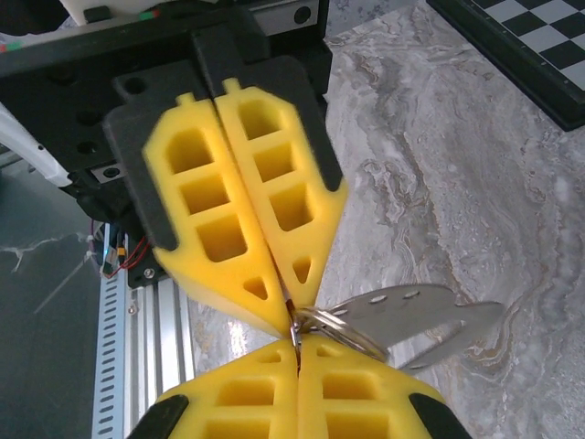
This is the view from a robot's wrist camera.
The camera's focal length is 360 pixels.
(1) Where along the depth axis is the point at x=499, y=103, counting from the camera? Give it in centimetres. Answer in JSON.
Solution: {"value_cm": 46.7}
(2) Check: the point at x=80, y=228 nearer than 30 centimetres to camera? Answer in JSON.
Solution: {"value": false}
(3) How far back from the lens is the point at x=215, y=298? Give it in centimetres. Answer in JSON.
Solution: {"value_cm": 9.0}
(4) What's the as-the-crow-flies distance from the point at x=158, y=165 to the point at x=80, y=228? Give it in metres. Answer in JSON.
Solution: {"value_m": 0.572}
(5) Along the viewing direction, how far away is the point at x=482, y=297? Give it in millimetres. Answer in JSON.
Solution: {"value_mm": 354}
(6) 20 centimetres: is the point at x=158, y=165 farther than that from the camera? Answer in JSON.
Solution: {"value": false}
